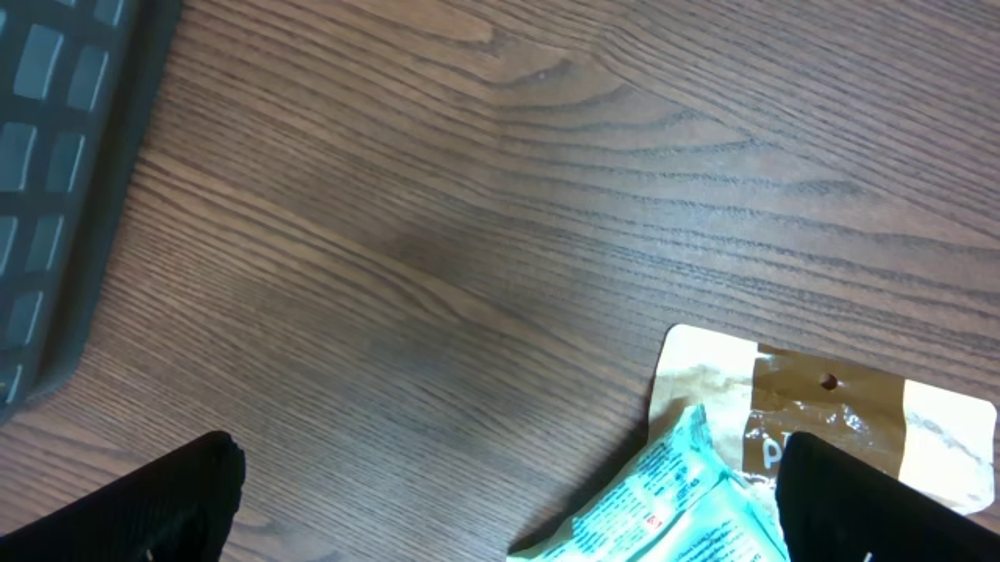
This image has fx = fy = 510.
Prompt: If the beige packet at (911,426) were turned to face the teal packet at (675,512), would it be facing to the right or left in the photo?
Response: Left.

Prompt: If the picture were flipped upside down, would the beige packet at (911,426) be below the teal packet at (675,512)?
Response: Yes.

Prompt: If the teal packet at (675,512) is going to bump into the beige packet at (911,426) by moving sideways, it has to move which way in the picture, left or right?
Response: Right.

